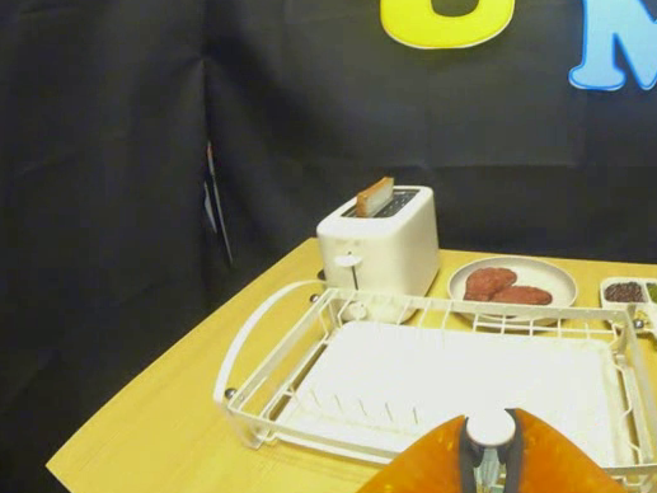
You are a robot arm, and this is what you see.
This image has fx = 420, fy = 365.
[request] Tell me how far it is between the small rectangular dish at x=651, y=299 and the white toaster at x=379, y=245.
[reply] 42.9 cm
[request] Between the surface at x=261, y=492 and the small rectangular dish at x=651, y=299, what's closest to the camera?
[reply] The surface at x=261, y=492
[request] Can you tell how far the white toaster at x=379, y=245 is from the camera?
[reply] 53.1 cm
